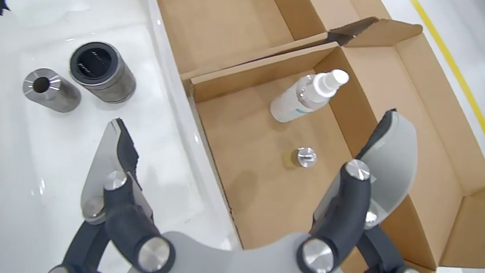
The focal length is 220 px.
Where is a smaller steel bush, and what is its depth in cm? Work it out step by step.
Location: (50, 90)
Edge pixels: (45, 107), (59, 74)
Size in the image = √((59 − 45)² + (107 − 74)²) = 36 px
Real size ≈ 4.0 cm
Depth = focal length × real size / size in the image = 220 × 4.0 / 36 = 24.4 cm
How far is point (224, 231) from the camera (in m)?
0.185
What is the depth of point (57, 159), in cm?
25.4
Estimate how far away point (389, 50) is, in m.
0.395
